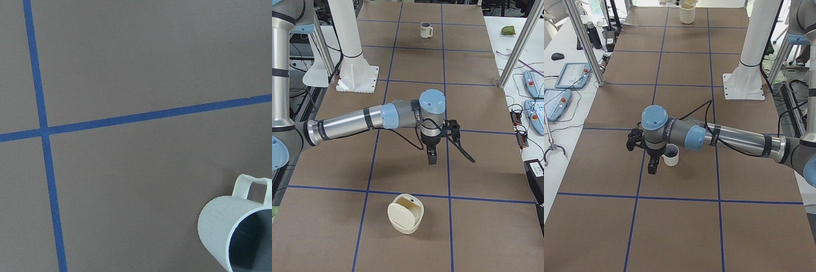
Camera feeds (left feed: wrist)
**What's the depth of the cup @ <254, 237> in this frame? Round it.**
roughly 37 centimeters

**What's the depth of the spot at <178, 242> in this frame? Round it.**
roughly 37 centimeters

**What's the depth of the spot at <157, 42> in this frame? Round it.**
roughly 38 centimeters

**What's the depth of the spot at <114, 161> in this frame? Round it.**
roughly 37 centimeters

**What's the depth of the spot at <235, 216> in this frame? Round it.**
roughly 30 centimeters

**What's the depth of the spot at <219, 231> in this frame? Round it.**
roughly 31 centimeters

